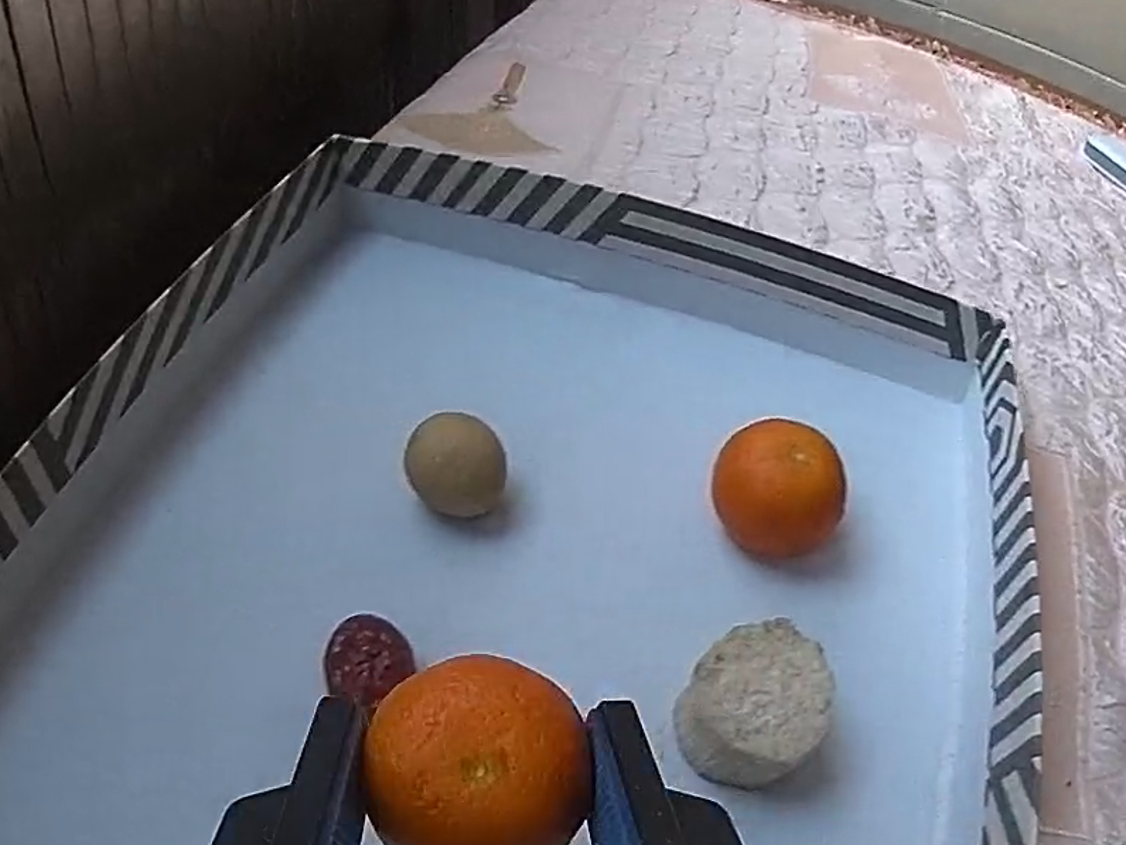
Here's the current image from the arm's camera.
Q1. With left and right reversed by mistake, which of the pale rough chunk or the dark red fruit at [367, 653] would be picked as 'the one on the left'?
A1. the pale rough chunk

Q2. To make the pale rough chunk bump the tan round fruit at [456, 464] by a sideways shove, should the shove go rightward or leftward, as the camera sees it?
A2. leftward

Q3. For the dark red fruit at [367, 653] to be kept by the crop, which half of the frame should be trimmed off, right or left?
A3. right

